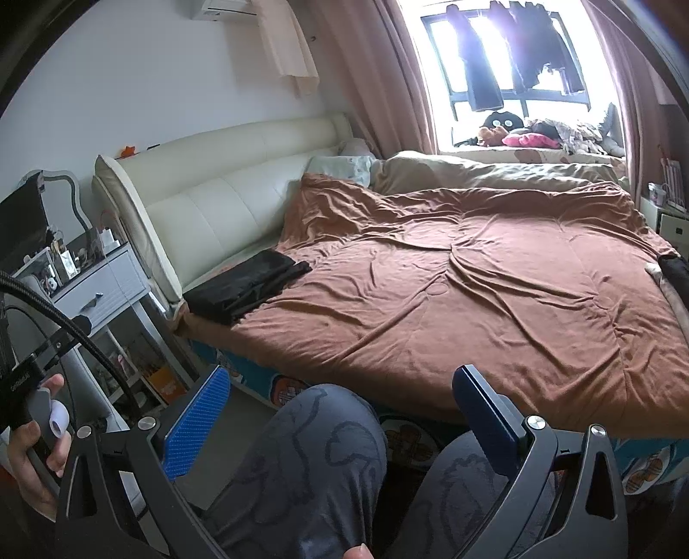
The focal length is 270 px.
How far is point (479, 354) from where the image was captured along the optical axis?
32.7 cm

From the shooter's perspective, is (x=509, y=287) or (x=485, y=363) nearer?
(x=485, y=363)

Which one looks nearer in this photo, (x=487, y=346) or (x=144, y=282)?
(x=487, y=346)

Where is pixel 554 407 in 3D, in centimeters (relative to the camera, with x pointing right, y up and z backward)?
(24.8, -13.9, -20.9)

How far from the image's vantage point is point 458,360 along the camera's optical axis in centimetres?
33.1

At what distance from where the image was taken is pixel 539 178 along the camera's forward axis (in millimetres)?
791

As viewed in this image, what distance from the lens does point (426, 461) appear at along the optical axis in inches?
14.72

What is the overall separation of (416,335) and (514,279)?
242 mm

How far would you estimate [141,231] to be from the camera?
786 mm

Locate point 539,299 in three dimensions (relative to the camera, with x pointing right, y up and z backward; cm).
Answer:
(35.1, -2.2, -37.1)

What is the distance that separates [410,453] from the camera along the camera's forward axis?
0.392 meters

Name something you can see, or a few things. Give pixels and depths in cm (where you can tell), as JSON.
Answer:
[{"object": "brown bedspread", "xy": [495, 293], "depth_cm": 42.7}, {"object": "folded black garment", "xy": [248, 286]}]

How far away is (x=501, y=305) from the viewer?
39.8 centimetres

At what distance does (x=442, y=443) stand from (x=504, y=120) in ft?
6.917

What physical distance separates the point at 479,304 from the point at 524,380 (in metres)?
0.184

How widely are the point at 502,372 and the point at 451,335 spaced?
4.22 inches

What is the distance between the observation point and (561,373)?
23.6 cm
